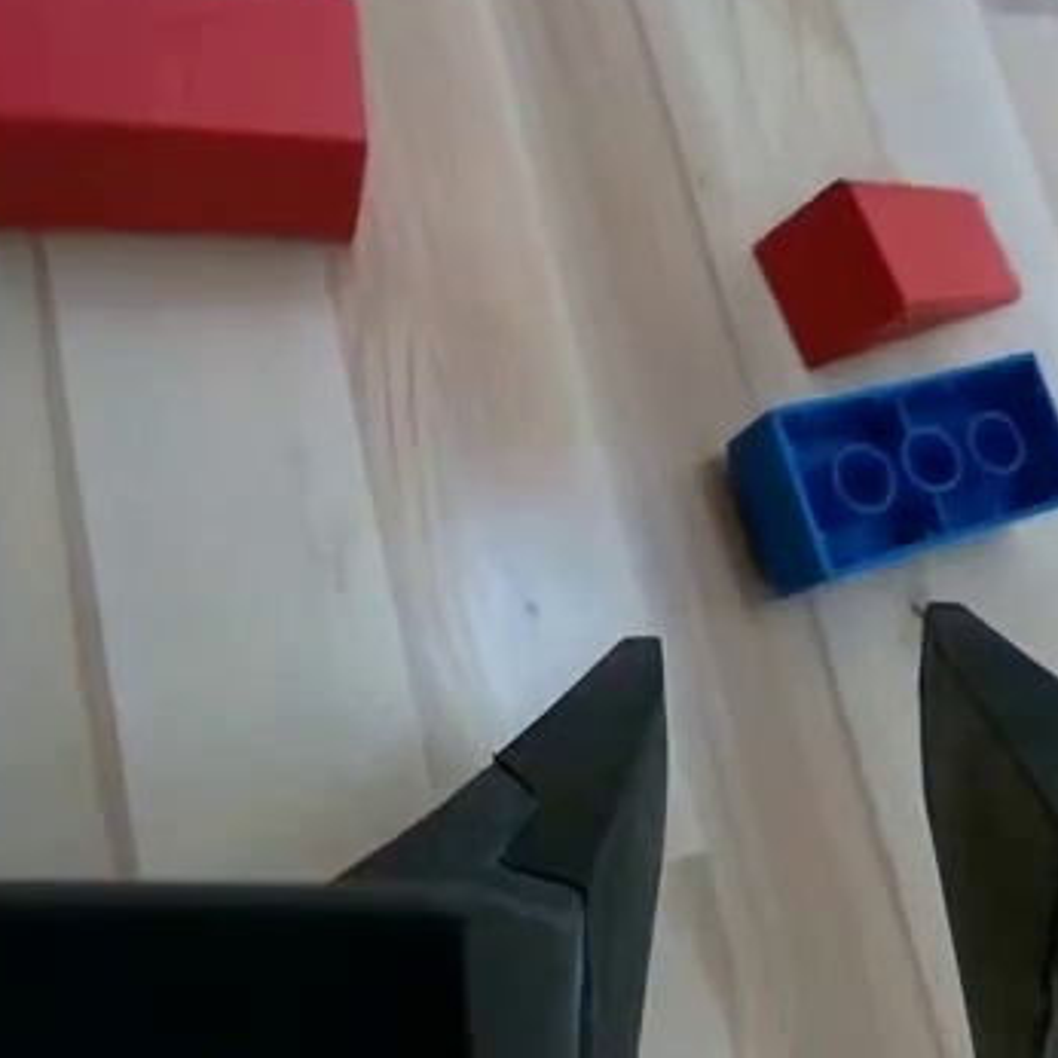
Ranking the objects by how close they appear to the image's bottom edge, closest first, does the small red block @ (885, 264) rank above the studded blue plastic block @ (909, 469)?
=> No
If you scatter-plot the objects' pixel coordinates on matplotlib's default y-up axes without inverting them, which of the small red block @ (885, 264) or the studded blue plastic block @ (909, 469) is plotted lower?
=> The small red block
